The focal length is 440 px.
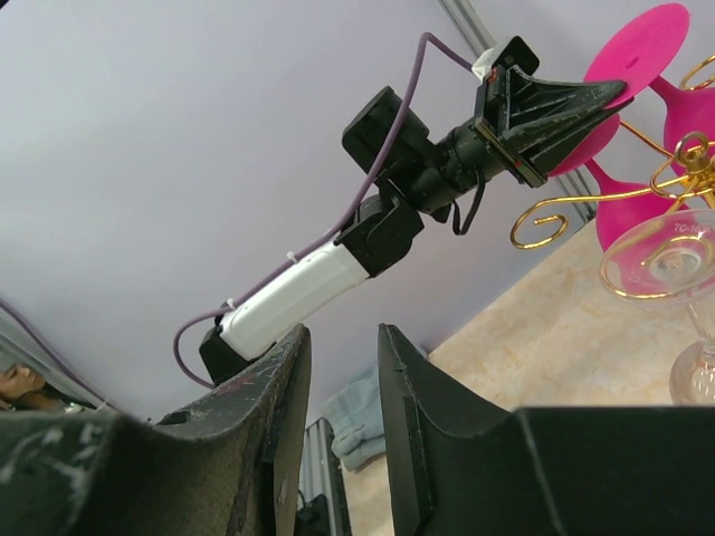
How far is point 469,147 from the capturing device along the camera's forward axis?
377 millimetres

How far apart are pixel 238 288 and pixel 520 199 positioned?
59.4 cm

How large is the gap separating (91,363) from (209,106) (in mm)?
569

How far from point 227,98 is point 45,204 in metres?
0.376

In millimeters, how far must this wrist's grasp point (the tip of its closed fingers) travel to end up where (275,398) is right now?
65

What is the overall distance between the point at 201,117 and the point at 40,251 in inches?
15.36

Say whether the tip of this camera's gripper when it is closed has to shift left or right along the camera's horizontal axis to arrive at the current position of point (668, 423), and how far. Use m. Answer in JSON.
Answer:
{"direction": "right", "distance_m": 0.028}

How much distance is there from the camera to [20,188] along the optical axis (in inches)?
29.70

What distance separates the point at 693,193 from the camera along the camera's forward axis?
0.273m

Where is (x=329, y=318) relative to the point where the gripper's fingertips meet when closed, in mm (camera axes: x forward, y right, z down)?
(777, -56, 79)

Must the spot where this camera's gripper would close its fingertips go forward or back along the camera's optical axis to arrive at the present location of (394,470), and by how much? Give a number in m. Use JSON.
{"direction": "back", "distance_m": 0.048}

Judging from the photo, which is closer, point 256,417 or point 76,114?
point 256,417

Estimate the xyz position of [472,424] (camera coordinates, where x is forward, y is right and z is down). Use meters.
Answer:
(0.067, 0.018, 0.024)

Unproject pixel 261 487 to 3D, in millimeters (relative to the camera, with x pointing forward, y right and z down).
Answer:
(67, -15, 33)

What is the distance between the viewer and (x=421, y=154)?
1.324 feet

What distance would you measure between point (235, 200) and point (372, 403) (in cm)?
46.5

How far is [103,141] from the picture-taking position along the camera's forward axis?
744mm

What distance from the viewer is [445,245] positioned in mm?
900

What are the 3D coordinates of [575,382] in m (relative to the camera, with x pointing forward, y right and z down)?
(0.614, 0.309, 0.156)

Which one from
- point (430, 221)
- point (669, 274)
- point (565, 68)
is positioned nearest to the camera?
point (669, 274)

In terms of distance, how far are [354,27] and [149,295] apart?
2.037 feet

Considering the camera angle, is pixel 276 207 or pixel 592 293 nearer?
pixel 592 293

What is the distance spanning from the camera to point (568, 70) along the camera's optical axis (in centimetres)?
65.7

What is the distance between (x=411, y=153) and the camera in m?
0.407

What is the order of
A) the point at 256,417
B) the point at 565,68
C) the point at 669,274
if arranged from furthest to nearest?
the point at 565,68, the point at 669,274, the point at 256,417

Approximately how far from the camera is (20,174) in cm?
74.7

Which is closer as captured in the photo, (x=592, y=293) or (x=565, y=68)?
(x=565, y=68)
